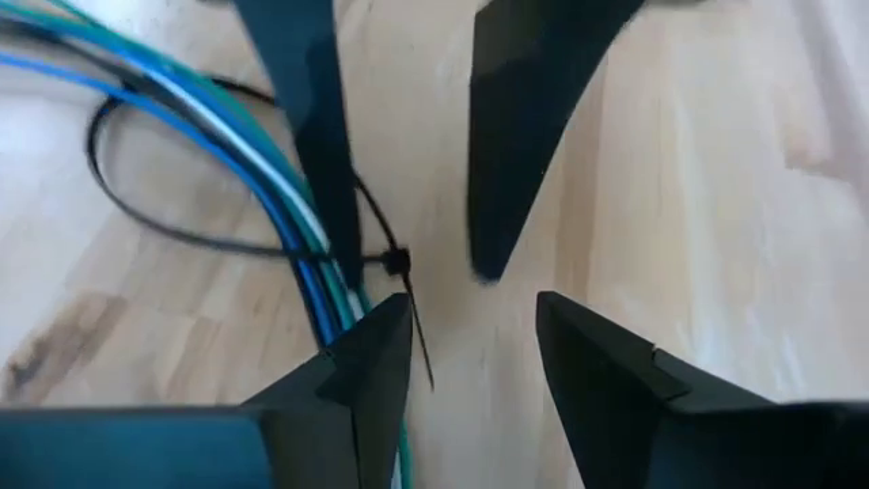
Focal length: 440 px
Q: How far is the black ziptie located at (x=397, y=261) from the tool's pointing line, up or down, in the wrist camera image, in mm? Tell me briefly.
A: 5 mm up in the tool frame.
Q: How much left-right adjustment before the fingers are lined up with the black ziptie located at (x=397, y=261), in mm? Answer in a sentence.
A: My estimate is 21 mm to the left.
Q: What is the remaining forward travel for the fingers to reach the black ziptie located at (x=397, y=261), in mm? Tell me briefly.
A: About 24 mm, forward only.
